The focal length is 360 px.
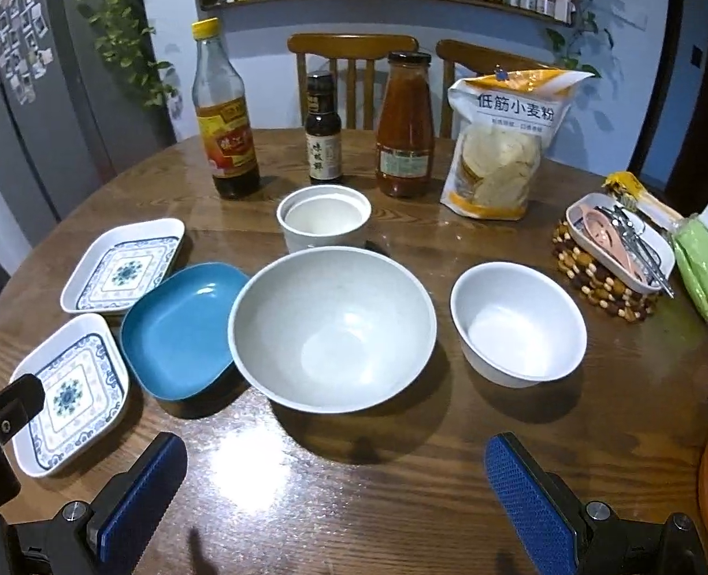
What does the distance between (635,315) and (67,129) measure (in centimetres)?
152.6

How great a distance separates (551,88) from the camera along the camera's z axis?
0.306 m

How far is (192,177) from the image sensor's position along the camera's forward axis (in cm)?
51.1

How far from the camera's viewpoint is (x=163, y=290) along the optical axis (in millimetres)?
309

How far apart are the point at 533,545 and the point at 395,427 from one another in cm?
18.0

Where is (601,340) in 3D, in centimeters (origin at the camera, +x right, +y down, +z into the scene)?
(25.0, 4.5, 29.3)

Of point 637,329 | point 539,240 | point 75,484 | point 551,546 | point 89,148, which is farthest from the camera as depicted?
point 89,148

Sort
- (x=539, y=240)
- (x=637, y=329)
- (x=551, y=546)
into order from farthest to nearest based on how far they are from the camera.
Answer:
(x=539, y=240) → (x=637, y=329) → (x=551, y=546)

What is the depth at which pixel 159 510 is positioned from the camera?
0.075 m

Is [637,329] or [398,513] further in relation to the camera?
[637,329]

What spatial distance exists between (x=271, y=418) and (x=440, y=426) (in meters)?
0.125

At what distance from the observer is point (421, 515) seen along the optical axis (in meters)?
0.194

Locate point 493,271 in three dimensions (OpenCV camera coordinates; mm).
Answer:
(119, -16, 289)

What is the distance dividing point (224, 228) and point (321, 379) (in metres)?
0.239

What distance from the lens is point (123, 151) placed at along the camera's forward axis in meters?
1.093

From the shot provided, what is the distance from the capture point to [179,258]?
14.65 inches

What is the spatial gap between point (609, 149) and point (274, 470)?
5.468 feet

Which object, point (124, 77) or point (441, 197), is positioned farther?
point (124, 77)

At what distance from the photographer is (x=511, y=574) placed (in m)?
0.159

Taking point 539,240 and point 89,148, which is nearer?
point 539,240

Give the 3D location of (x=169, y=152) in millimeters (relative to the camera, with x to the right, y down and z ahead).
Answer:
(-357, -278, 604)

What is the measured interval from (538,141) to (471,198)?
109mm

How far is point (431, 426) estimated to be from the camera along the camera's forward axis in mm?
240
